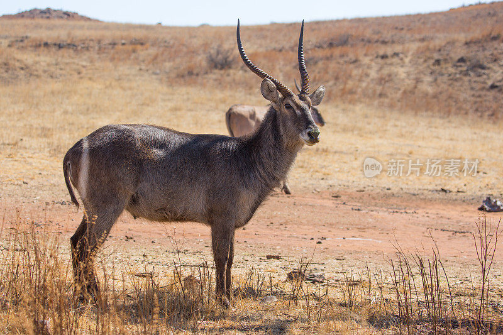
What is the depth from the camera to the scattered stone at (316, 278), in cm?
1243.7
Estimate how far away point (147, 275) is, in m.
11.332
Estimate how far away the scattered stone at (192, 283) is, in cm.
1060.2
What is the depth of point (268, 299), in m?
10.719
